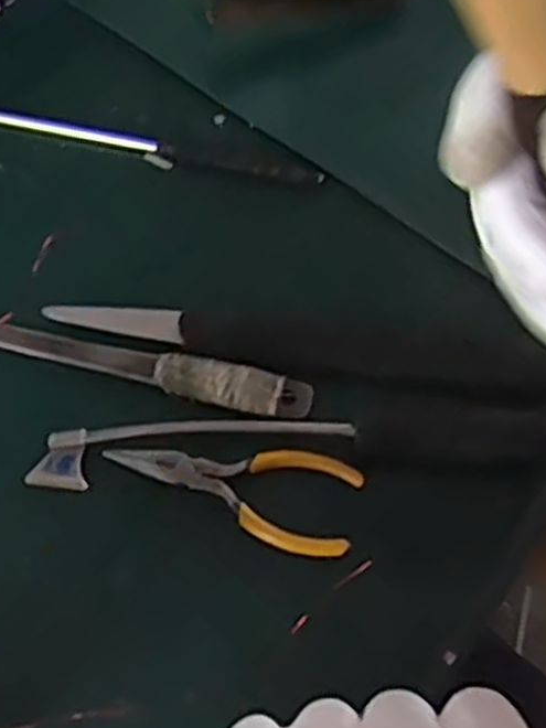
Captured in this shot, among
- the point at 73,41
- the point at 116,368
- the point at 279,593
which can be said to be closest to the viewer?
the point at 279,593

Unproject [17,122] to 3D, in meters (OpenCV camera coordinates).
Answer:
(-0.160, -0.151, 0.529)

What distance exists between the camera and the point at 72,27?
56.3 centimetres

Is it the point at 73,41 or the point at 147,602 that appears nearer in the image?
the point at 147,602

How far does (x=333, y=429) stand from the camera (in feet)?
1.389

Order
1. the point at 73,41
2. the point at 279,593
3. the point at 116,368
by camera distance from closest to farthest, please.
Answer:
the point at 279,593, the point at 116,368, the point at 73,41

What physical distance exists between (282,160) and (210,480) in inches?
7.67

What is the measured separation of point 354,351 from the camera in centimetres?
45.5

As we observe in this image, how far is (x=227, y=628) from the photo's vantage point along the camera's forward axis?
0.392 metres

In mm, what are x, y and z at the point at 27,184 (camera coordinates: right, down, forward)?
(-147, -108, 510)

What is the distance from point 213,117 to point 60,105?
0.098 m

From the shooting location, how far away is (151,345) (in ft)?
1.480

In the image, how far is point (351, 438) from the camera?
1.388 ft

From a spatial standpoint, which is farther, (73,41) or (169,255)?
(73,41)

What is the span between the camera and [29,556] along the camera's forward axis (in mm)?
418

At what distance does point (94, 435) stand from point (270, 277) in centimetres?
12.2

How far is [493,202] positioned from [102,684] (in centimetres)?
28.5

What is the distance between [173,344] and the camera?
0.450 m

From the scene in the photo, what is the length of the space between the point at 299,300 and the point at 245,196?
0.254 feet

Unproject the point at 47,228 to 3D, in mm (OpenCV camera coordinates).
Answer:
(-131, -79, 497)

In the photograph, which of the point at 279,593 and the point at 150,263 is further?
the point at 150,263

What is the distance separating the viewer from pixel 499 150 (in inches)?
7.68

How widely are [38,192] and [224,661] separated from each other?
0.934ft
